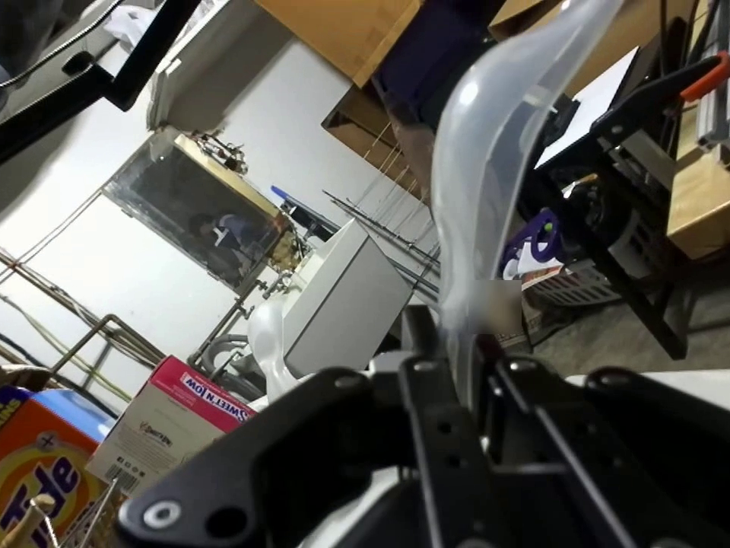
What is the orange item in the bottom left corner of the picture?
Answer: It is a box of Tide laundry detergent.
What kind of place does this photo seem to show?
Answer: A cluttered basement or utility room
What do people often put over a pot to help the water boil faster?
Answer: A lid
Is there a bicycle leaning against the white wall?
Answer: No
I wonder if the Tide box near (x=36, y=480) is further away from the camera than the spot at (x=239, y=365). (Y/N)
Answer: N
